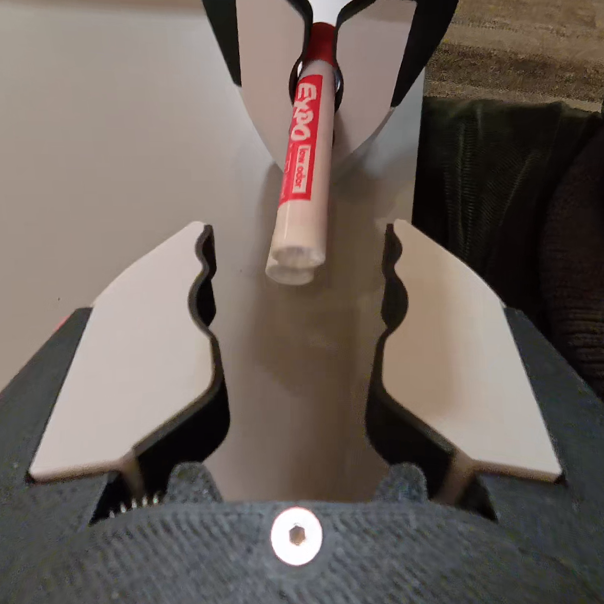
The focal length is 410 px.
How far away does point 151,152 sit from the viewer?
0.233 metres

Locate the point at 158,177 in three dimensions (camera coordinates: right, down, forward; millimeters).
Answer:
(-81, -72, 228)

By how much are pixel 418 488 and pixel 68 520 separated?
48mm

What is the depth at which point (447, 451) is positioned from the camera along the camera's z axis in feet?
0.219

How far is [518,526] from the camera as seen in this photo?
5.9 cm

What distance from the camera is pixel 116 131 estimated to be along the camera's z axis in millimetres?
238

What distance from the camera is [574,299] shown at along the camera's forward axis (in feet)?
0.661

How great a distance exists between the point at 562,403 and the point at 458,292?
0.104 feet

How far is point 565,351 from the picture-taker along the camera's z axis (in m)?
0.199

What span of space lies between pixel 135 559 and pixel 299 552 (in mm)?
20

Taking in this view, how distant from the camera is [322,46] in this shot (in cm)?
16.8

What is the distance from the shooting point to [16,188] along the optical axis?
0.743ft

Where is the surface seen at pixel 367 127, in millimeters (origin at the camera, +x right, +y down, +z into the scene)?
(29, -79, 175)

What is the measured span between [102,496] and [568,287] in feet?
0.725

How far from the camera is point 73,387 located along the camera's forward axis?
0.250 ft

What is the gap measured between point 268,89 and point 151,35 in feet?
0.513

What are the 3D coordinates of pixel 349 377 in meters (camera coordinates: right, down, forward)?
(0.022, 0.032, 0.195)
